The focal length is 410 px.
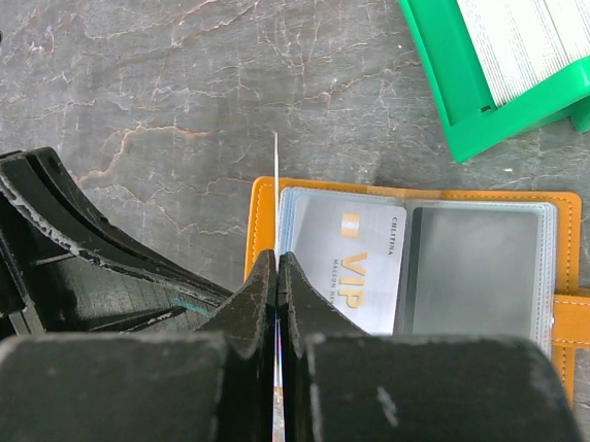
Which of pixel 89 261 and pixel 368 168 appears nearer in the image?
pixel 89 261

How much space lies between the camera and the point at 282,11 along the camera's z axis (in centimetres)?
25.4

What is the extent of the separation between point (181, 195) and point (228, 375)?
25.2cm

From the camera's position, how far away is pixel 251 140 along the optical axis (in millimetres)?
258

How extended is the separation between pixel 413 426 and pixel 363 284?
0.162 metres

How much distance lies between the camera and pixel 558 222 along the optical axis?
0.187 m

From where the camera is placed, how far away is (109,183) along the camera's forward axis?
31.1 cm

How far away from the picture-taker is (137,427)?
30 millimetres

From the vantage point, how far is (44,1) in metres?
0.361

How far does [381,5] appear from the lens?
0.227 metres

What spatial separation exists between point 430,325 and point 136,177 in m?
0.226

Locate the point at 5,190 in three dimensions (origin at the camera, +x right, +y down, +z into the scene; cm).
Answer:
(-9.6, -1.0, 12.9)

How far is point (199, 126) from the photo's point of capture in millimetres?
276

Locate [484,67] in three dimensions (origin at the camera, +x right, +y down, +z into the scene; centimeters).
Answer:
(7.1, -5.8, 15.1)

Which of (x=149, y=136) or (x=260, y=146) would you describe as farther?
(x=149, y=136)

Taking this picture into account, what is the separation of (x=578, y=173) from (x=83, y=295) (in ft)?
0.724

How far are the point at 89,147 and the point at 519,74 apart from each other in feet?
1.003

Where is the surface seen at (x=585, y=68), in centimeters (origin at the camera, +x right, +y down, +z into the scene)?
(8.6, -4.5, 12.0)

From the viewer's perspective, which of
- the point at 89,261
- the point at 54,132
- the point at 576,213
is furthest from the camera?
the point at 54,132

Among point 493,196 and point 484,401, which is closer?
point 484,401

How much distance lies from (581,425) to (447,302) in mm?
73

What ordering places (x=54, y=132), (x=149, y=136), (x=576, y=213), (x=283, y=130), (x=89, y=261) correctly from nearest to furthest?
(x=89, y=261)
(x=576, y=213)
(x=283, y=130)
(x=149, y=136)
(x=54, y=132)

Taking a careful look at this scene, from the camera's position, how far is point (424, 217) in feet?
0.694
